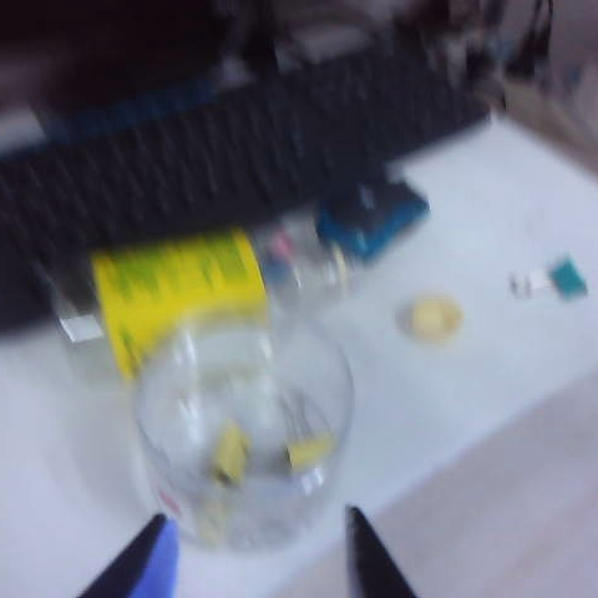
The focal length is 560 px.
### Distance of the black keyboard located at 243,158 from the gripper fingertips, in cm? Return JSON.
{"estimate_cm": 35.4}

